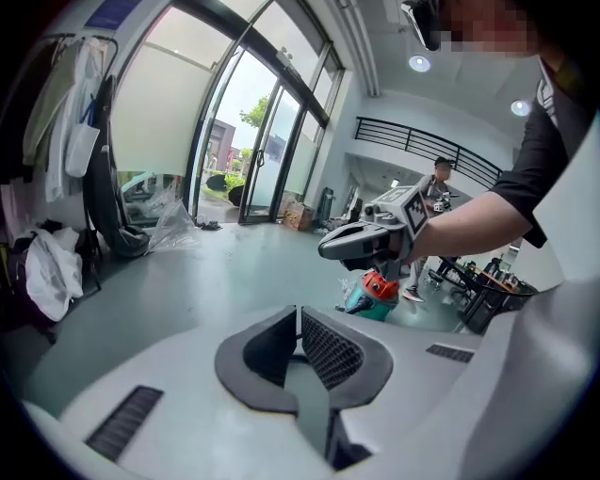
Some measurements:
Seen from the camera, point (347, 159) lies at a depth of 4.069 m.
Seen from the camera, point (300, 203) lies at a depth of 2.987 m.
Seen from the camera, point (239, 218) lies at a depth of 2.192 m.
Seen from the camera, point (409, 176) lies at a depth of 3.604 m.
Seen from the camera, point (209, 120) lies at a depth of 1.122 m.
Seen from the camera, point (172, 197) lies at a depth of 1.277 m.
